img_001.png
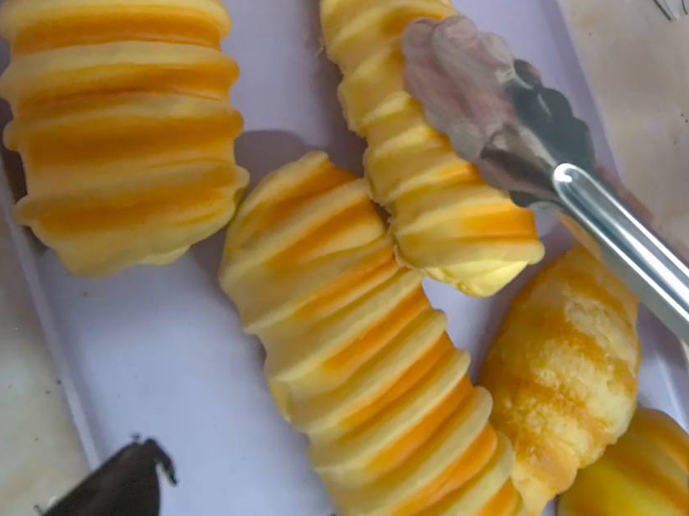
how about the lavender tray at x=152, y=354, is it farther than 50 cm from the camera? Nope.
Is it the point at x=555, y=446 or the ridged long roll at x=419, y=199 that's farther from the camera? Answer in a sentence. The point at x=555, y=446, it's more distant.
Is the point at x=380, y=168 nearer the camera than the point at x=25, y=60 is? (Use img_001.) Nope.
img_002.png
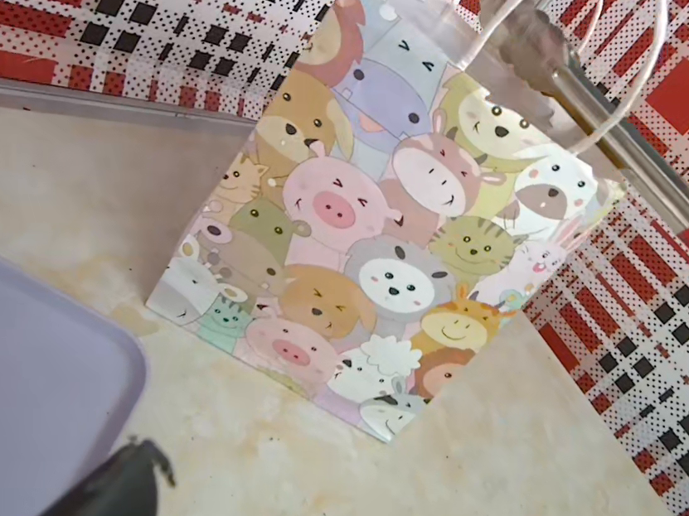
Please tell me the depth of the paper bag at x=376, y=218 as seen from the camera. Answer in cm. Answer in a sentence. It's roughly 34.7 cm from the lens.
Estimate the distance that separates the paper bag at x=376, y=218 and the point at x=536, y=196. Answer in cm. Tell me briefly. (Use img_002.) Roughly 10.0 cm.
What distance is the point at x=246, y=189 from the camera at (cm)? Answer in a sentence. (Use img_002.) The point at x=246, y=189 sits about 34.8 cm away.
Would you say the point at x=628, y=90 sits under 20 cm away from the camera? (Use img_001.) Nope.
